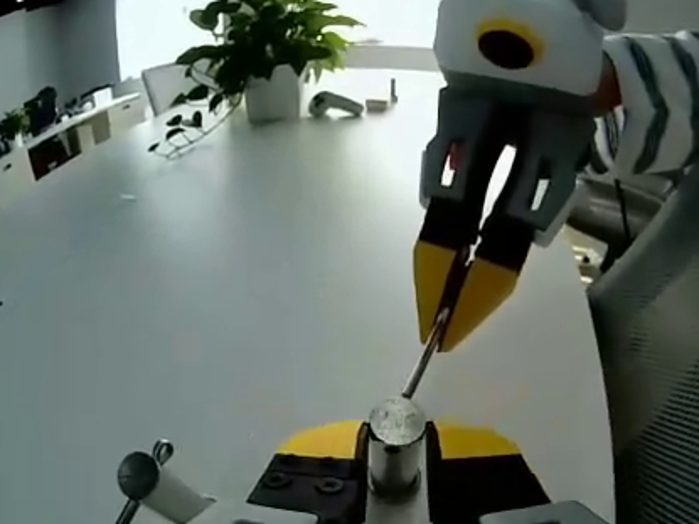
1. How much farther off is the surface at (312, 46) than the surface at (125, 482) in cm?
About 58.0 centimetres
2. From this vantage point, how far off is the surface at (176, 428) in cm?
About 17.8 centimetres
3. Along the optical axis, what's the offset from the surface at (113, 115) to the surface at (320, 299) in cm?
About -212.3 centimetres
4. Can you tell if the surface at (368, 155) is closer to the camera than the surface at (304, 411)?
No
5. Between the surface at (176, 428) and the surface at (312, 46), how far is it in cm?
About 74.7 centimetres
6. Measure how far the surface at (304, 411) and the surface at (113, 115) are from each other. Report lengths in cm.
About 327.0 centimetres
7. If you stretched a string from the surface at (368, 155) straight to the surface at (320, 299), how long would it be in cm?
About 31.8 centimetres
